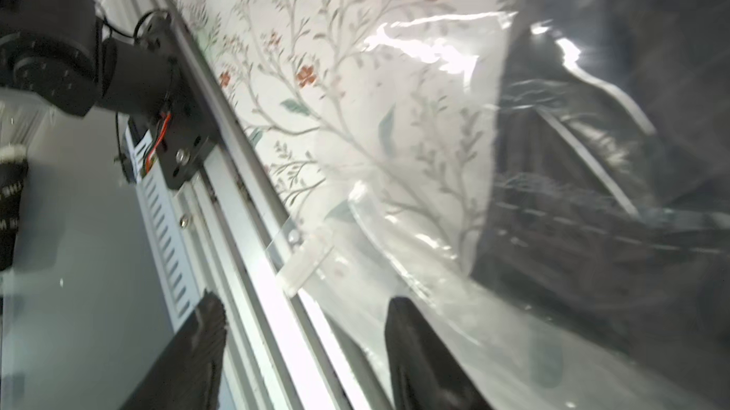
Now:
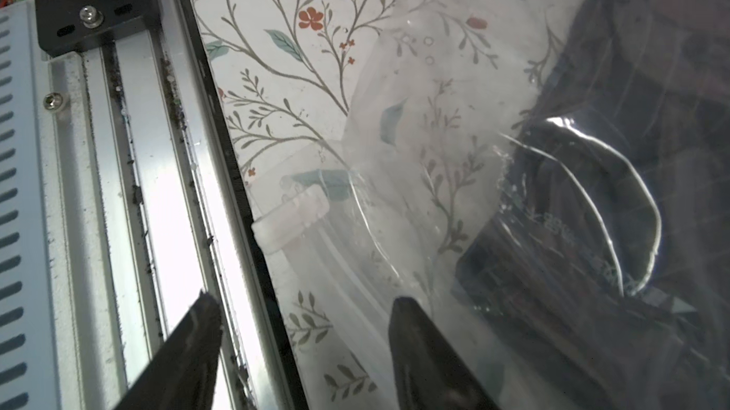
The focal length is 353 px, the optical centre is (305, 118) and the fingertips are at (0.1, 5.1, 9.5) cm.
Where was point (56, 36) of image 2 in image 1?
[173, 177]
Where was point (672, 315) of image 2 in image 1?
[722, 235]
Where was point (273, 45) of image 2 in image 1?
[288, 112]
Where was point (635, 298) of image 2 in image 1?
[659, 227]
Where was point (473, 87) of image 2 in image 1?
[449, 60]
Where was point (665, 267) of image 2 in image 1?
[682, 183]
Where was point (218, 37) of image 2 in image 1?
[254, 126]
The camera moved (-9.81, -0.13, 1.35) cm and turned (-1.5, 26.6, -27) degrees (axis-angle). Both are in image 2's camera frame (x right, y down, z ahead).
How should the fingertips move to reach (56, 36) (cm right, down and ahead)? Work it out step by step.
Same point in image 1: (173, 177)
Lens distortion: small
Without the rotation = (173, 177) rotated by (1.5, -26.6, 27) degrees = (-85, 48)
Shift in x = -85 − 56 = -141 px
Pixels from centre = -85 − 305 = -390 px
Depth = (focal length × move right − pixels from centre × move ahead) ÷ shift = (353 × (-9.81) − (-390) × 1.35) ÷ (-141) = (-3462.93 − (-526.5)) ÷ (-141) = -2936.43 ÷ (-141) = 20.8 cm
Right of the camera ≈ -14.7 cm
Down from the camera ≈ -4.5 cm
Offset = (right, down, depth) − fingertips = (-14.7, -4.5, 20.8) − (0.1, 5.1, 9.5) = (-14.8, -9.6, 11.3) cm
If I closed now, would that point be between the fingertips? no
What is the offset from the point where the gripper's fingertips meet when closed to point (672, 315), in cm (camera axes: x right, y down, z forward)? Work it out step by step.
Same point in image 1: (722, 235)
Lens distortion: small
Without the rotation = (722, 235) rotated by (1.5, -26.6, 27) degrees = (397, 290)
Shift in x = 397 − 672 = -275 px
Pixels from centre = 397 − 305 = 92 px
Depth = (focal length × move right − pixels from centre × move ahead) ÷ shift = (353 × (-9.81) − 92 × 1.35) ÷ (-275) = (-3462.93 − 124.2) ÷ (-275) = -3587.13 ÷ (-275) = 13.0 cm
Right of the camera ≈ 13.6 cm
Down from the camera ≈ 6.8 cm
Offset = (right, down, depth) − fingertips = (13.6, 6.8, 13.0) − (0.1, 5.1, 9.5) = (13.5, 1.7, 3.5) cm
If I closed now, would that point be between the fingertips? no
